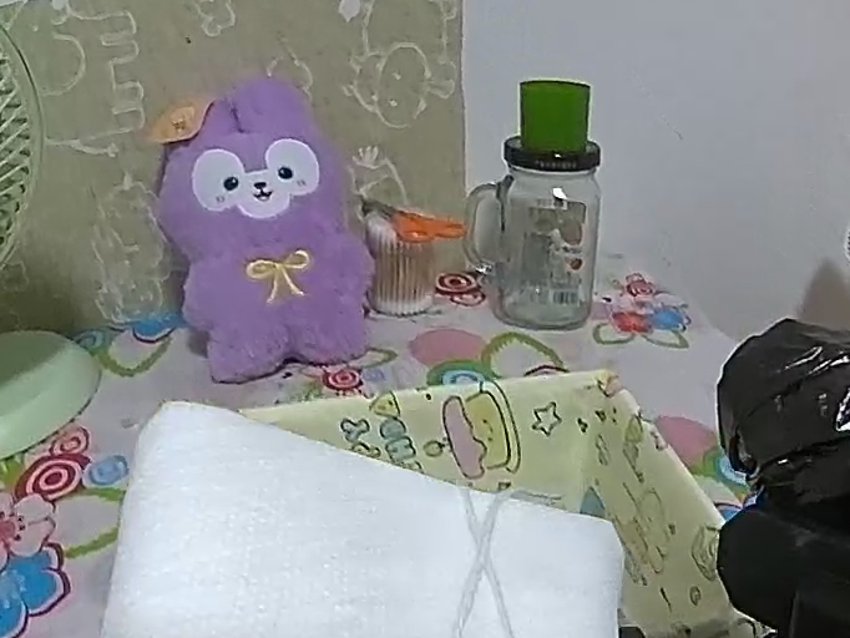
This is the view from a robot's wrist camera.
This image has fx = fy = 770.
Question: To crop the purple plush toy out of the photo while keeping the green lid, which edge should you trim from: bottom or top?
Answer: Bottom.

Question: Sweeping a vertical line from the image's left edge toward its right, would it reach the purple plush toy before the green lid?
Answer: Yes.

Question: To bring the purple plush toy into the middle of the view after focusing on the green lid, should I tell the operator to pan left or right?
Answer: Left.

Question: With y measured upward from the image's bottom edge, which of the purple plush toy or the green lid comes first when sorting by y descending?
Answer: The green lid.

